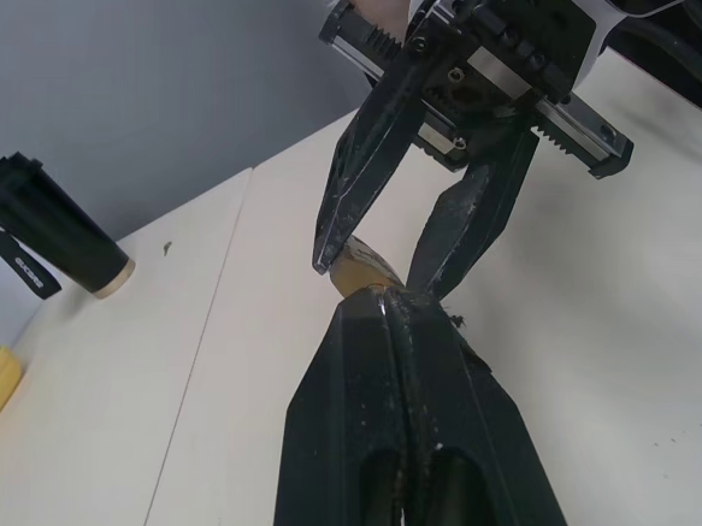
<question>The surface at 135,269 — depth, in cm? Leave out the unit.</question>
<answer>57</answer>
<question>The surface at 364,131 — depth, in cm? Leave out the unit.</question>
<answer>13</answer>
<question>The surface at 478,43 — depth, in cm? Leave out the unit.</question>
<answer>13</answer>
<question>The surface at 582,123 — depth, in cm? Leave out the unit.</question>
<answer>14</answer>
